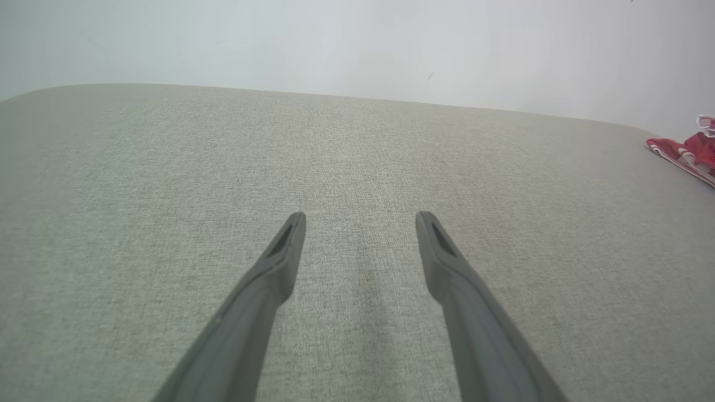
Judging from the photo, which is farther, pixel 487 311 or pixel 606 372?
pixel 606 372

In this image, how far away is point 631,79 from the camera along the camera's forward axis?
2.016 ft

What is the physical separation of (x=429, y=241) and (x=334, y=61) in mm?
502

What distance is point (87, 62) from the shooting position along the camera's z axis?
1.389ft

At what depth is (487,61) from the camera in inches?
21.27

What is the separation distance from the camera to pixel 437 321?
0.143m

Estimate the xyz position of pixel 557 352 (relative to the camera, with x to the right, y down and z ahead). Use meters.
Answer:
(0.107, 0.077, 0.142)

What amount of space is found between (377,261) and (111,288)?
13.9 centimetres

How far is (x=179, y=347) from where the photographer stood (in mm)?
118

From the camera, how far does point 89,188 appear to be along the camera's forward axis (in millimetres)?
173

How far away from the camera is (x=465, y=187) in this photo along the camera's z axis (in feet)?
0.738

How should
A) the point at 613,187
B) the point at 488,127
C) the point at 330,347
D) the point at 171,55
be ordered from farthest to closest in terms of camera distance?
the point at 171,55 > the point at 488,127 > the point at 613,187 > the point at 330,347

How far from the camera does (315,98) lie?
33.9 cm

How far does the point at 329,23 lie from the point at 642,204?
0.499 m

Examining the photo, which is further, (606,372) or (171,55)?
(171,55)

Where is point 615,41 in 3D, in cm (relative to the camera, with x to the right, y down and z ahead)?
(55.4, -37.0, 54.9)

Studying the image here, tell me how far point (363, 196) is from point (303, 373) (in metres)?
0.120

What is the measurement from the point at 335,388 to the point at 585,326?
0.149m

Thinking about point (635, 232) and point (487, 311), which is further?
point (635, 232)

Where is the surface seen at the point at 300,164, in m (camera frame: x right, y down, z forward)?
(-0.047, -0.038, 0.217)

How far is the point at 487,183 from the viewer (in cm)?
23.5

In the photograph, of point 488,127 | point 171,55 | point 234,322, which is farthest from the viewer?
point 171,55

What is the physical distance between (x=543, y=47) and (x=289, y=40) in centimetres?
50.7
